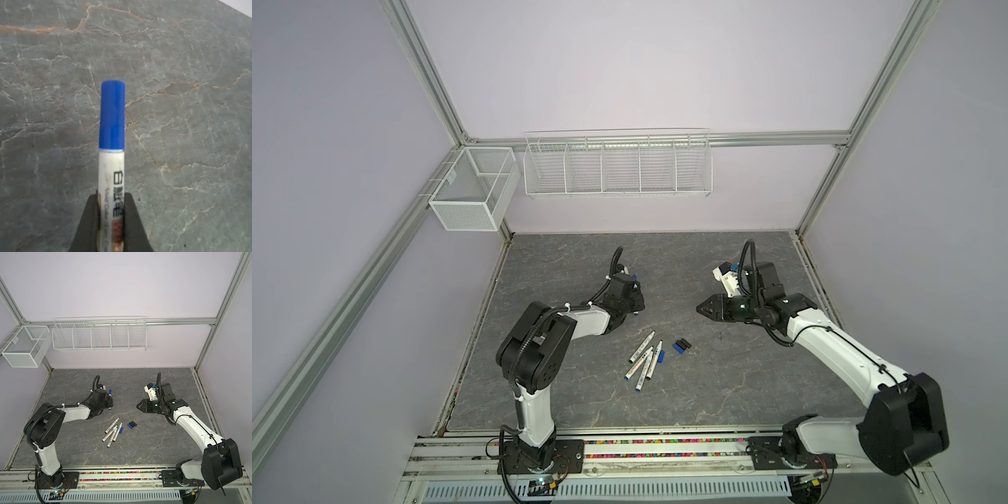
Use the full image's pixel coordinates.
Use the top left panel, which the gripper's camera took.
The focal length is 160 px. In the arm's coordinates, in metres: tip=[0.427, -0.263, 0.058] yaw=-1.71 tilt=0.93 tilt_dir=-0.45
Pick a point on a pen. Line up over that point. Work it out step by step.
Pen: pixel (111, 170)
Going straight down, the gripper lands at: (105, 205)
Error right in the picture ≈ -0.005 m (measured in the arm's xy plane; from this camera angle, the point appears right of the landing spot)
Error up in the picture ≈ 0.016 m
Picture right, in the arm's axes = (cos(yaw), sin(yaw)) = (cos(-1.71), sin(-1.71)) = (-0.139, -0.990)
Picture up, in the arm's axes = (-sin(yaw), cos(yaw)) = (0.990, -0.139)
Move = error right · picture right + error up · picture up = -0.005 · (-0.139, -0.990) + 0.016 · (0.990, -0.139) = (0.017, 0.003) m
New position = tip + move = (0.427, -0.263) + (0.017, 0.003) = (0.444, -0.260) m
Distance to move = √(0.017² + 0.003²) = 0.017 m
Lined up before the move (within 0.02 m)? 0.017 < 0.02, so yes
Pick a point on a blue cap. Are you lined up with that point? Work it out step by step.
Blue cap: pixel (112, 116)
Going straight down, the gripper lands at: (105, 205)
Error right in the picture ≈ -0.008 m (measured in the arm's xy plane; from this camera angle, the point appears right of the landing spot)
Error up in the picture ≈ 0.041 m
Picture right, in the arm's axes = (cos(yaw), sin(yaw)) = (cos(-1.71), sin(-1.71)) = (-0.139, -0.990)
Picture up, in the arm's axes = (-sin(yaw), cos(yaw)) = (0.990, -0.139)
Move = error right · picture right + error up · picture up = -0.008 · (-0.139, -0.990) + 0.041 · (0.990, -0.139) = (0.042, 0.002) m
New position = tip + move = (0.427, -0.263) + (0.042, 0.002) = (0.469, -0.261) m
Distance to move = √(0.042² + 0.002²) = 0.042 m
Lined up (within 0.02 m)? 0.042 ≥ 0.02, so no
